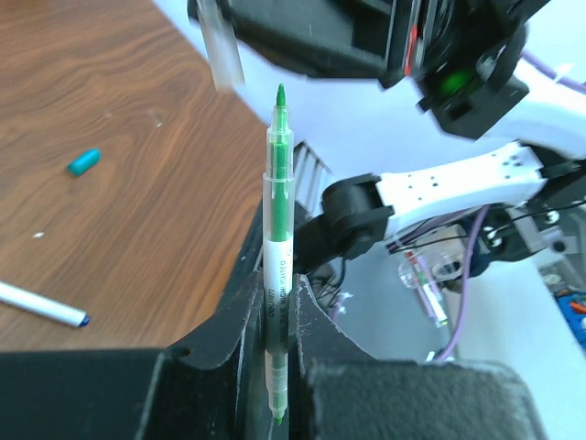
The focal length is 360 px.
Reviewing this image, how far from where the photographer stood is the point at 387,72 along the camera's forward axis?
0.503 ft

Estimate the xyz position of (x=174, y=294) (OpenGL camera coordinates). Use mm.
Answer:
(-117, -67, -335)

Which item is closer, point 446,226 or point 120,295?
point 120,295

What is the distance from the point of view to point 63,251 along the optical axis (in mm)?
275

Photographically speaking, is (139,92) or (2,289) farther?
(139,92)

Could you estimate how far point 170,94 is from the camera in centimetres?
47.8

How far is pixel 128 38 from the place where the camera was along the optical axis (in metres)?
0.464

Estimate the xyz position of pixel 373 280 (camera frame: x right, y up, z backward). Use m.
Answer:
(0.141, -0.108, -0.677)

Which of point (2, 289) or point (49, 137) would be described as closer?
point (2, 289)

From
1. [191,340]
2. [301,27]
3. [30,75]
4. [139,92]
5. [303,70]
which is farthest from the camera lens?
[139,92]

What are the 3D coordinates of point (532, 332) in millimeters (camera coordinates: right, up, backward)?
(1424, -666, -2151)

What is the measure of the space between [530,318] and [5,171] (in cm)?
264.6

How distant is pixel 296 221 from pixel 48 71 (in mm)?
349

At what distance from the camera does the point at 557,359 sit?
6.545 feet

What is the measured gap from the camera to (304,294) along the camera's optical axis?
0.387ft

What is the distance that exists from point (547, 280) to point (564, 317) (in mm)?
307

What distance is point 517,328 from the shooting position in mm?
2200

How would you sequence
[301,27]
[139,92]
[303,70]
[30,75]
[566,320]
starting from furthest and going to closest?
[566,320]
[139,92]
[30,75]
[303,70]
[301,27]

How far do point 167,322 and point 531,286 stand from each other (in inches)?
105.21

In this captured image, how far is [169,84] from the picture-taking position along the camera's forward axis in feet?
1.594

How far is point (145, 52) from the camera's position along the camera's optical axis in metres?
0.479

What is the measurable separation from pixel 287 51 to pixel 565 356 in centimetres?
253.7

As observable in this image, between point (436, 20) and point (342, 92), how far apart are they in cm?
47.6
